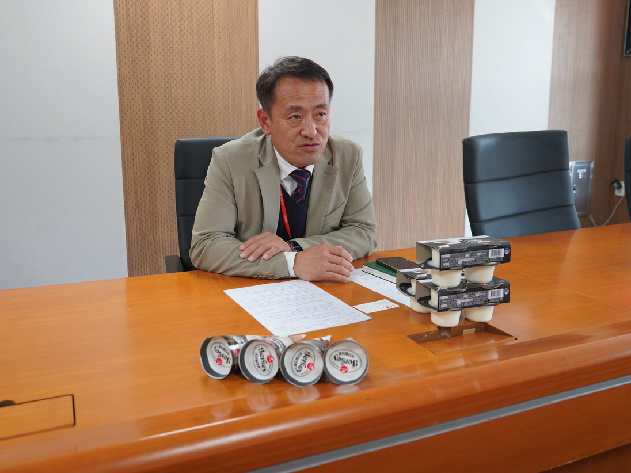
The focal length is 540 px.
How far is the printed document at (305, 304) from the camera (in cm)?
116.3
